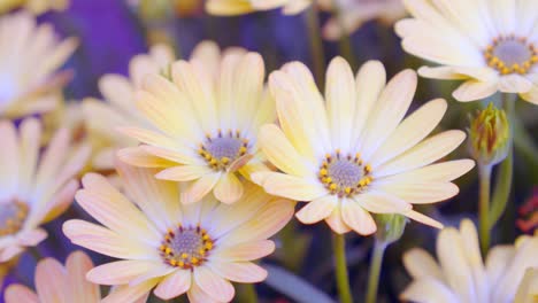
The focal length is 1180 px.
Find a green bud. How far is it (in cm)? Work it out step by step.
Position in the image: (489, 136)
Edges: (487, 164), (491, 103)
Size in the image = √((491 − 487)² + (164 − 103)²) = 61 px
Real size ≈ 1.7 cm
Depth = focal length × real size ÷ size in the image = 1180 × 1.7 ÷ 61 = 32.9 cm
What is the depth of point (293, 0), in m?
0.385
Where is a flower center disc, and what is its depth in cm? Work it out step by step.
Position in the image: (185, 247)
Edges: (161, 251), (212, 241)
Size in the image = √((212 − 161)² + (251 − 241)²) = 52 px
Real size ≈ 1.4 cm
Depth = focal length × real size ÷ size in the image = 1180 × 1.4 ÷ 52 = 31.8 cm
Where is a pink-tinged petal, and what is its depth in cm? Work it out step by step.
Position in the image: (105, 240)
Edges: (63, 227), (155, 254)
Size in the image = √((155 − 63)² + (254 − 227)²) = 96 px
Real size ≈ 2.5 cm
Depth = focal length × real size ÷ size in the image = 1180 × 2.5 ÷ 96 = 30.7 cm
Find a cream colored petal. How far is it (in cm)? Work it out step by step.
Position in the image: (340, 103)
Edges: (339, 57), (345, 153)
Size in the image = √((345 − 339)² + (153 − 57)²) = 96 px
Real size ≈ 2.7 cm
Depth = focal length × real size ÷ size in the image = 1180 × 2.7 ÷ 96 = 33.2 cm
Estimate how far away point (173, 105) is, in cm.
33.6
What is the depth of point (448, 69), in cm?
33.1
